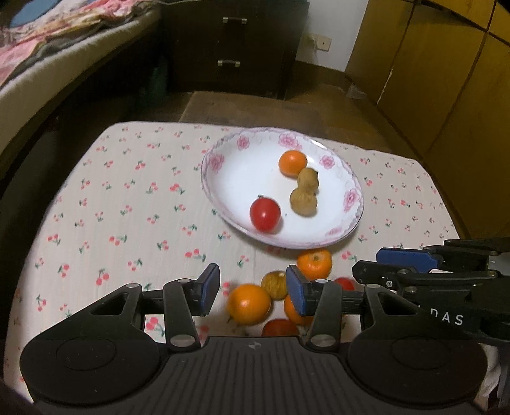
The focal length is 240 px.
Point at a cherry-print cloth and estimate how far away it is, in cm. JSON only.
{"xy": [128, 203], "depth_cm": 23.6}
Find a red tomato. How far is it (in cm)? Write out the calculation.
Position in the image: (265, 214)
Endpoints: (249, 210), (280, 220)
Size in pixels = sqrt((280 - 249)**2 + (220 - 210)**2) = 33 px
True size ~ 3.1 cm
Depth = focal length * true size / size in pixels = 240 * 3.1 / 33 = 22.5 cm
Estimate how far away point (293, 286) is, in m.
0.121
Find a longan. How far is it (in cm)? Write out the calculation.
Position in the image: (275, 285)
Endpoints: (272, 271), (275, 300)
Size in pixels = sqrt((275 - 272)**2 + (300 - 271)**2) = 29 px
True size ~ 2.5 cm
Depth = focal length * true size / size in pixels = 240 * 2.5 / 29 = 20.7 cm
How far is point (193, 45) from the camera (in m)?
0.759
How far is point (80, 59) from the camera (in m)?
0.256
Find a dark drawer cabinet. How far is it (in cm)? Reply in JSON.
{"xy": [233, 48], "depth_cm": 79.1}
